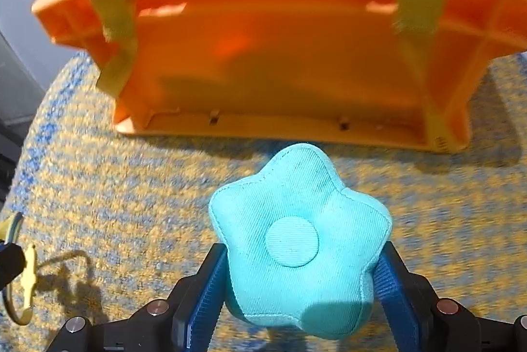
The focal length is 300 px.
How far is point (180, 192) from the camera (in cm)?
19.9
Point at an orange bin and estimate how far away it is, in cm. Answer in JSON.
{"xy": [306, 15], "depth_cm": 12.2}
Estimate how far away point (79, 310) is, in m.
0.15
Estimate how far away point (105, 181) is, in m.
0.20
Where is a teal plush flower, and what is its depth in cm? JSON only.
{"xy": [303, 238], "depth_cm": 10.7}
